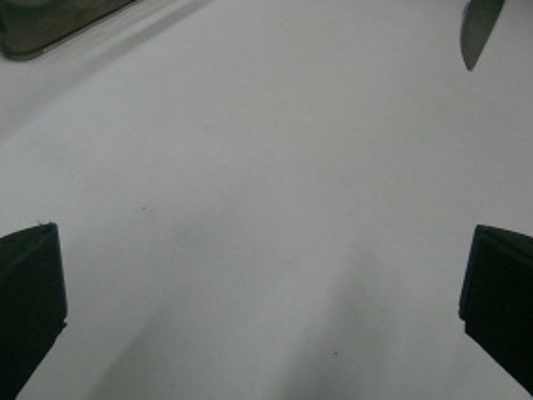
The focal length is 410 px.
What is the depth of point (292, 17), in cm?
24.9
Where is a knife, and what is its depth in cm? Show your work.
Position in the image: (484, 6)
Endpoints: (464, 15), (493, 29)
Span in pixels = sqrt((493 - 464)^2 + (29 - 15)^2) = 32 px
True span: about 2.1 cm
Depth = focal length * true span / span in pixels = 410 * 2.1 / 32 = 26.9 cm
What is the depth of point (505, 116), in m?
0.21
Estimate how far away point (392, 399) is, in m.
0.12
